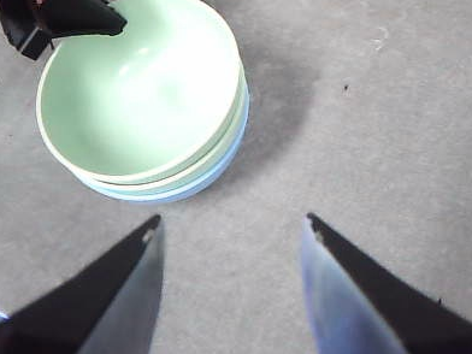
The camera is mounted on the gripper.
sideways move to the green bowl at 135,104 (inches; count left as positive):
+2.9
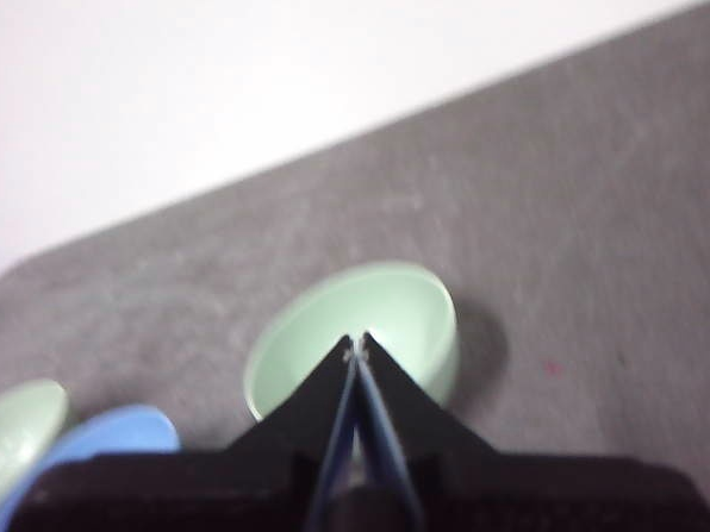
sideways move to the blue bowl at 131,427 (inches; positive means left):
+5.9
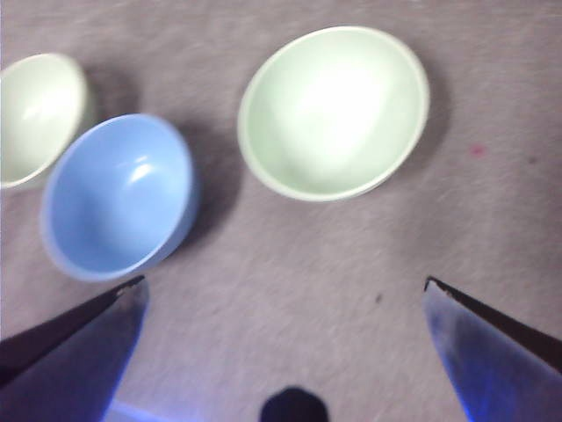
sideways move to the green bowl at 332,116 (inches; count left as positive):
-1.5
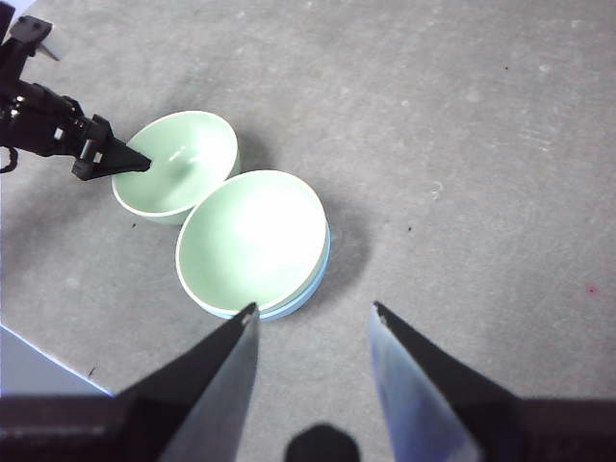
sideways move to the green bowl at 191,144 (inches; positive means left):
+5.6
